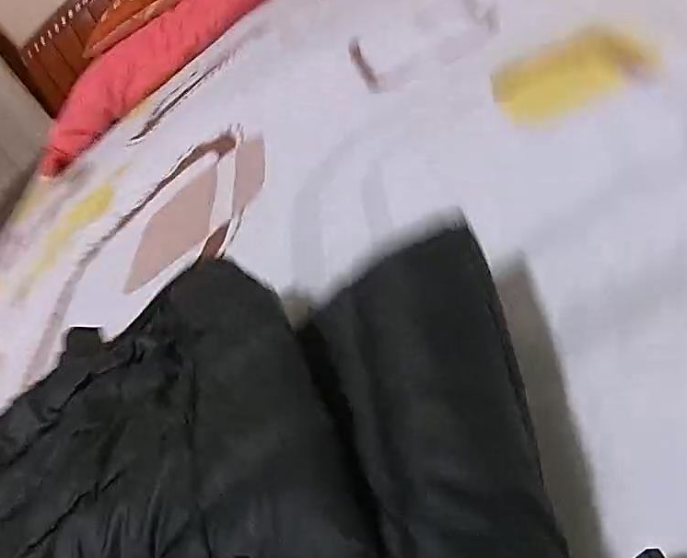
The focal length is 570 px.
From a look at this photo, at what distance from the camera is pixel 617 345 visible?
14.3cm

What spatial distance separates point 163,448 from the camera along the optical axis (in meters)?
0.186

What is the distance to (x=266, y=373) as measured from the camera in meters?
0.171

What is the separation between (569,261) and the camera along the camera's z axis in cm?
17.3

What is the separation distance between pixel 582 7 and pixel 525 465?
30.3 centimetres

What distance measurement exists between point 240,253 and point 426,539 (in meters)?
0.227

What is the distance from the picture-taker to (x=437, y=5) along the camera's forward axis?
444mm

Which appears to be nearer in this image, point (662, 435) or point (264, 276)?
point (662, 435)

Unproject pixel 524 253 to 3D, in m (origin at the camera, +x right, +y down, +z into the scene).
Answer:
(0.061, -0.010, 0.187)

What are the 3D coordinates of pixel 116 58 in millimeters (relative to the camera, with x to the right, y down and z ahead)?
(-526, -525, 1163)

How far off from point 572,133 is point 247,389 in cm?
16.1

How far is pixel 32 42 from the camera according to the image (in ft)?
4.783

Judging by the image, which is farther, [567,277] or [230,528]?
[567,277]

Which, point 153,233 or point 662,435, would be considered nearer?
point 662,435

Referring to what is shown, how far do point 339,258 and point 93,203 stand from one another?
21.45 inches

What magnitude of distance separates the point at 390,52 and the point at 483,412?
13.70 inches

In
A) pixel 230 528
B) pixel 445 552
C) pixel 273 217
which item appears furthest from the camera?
pixel 273 217

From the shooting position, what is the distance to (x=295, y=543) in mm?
123

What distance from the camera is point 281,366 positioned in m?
0.170

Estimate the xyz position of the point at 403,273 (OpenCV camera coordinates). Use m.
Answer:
(0.017, -0.002, 0.162)

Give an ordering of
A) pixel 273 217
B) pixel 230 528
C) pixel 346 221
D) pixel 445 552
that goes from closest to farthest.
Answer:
pixel 445 552 → pixel 230 528 → pixel 346 221 → pixel 273 217

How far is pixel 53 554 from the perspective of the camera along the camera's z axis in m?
0.178

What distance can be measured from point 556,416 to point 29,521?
212 millimetres
